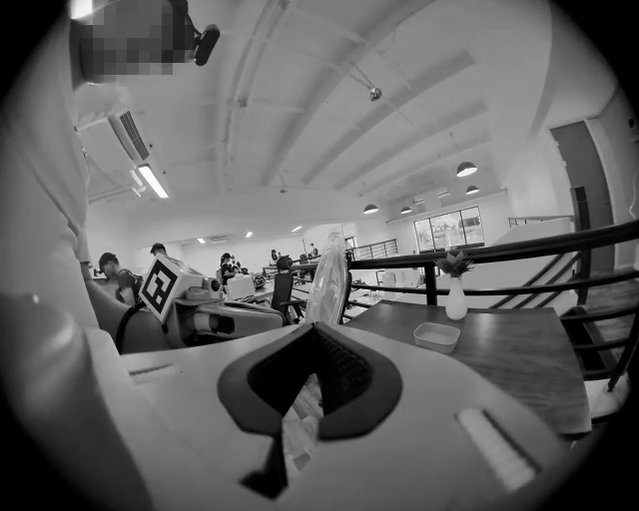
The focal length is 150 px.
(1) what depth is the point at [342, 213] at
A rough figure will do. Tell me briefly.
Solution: 6.2 m from the camera.
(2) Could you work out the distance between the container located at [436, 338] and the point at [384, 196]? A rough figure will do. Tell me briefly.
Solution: Just about 7.5 m.
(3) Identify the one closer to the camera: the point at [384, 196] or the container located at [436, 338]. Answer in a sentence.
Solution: The container located at [436, 338] is closest.
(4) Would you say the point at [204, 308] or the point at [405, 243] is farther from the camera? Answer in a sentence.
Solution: The farther one is the point at [405, 243].
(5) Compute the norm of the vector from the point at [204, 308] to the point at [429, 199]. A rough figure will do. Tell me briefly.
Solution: Somewhere around 7.7 m.
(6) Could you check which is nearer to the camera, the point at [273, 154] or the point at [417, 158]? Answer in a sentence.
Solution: I'd say the point at [273, 154].
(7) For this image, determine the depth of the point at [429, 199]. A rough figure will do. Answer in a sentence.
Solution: The depth is 5.5 m.
